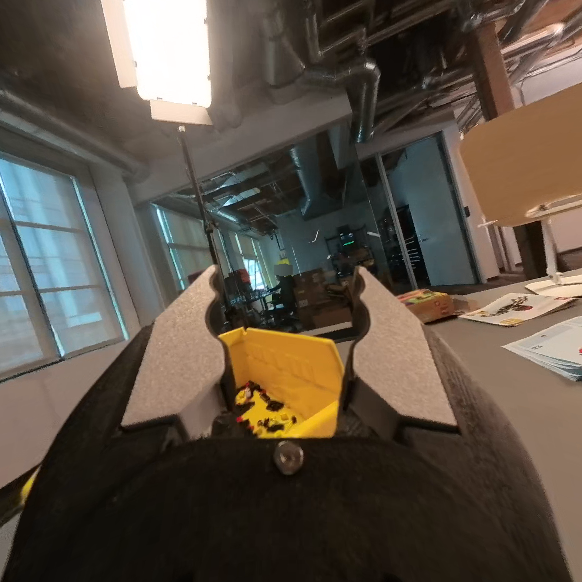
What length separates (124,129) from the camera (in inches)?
112.14

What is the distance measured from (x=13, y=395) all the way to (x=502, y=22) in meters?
5.606

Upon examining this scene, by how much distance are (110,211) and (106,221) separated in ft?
0.450

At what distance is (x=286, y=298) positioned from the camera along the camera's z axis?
436.3 cm

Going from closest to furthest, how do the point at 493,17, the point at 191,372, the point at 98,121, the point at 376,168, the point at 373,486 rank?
the point at 373,486 → the point at 191,372 → the point at 493,17 → the point at 98,121 → the point at 376,168

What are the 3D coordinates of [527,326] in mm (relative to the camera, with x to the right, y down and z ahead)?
(360, 53, 372)

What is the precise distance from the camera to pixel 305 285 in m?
4.301

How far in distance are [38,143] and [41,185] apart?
1.347ft

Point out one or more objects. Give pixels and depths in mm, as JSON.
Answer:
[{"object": "yellow bin", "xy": [292, 362], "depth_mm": 296}]

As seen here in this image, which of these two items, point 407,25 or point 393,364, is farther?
point 407,25

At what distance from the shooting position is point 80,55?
198.9 centimetres

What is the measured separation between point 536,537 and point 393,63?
4143 millimetres

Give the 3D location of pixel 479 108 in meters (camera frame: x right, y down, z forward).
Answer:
(2.659, -2.573, 3.451)

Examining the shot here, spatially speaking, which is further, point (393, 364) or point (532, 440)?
point (532, 440)

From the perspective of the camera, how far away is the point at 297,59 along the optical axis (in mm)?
2286

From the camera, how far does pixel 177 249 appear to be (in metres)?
4.572

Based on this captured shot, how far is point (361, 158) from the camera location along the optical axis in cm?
369.8

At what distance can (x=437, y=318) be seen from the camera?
1.628 ft
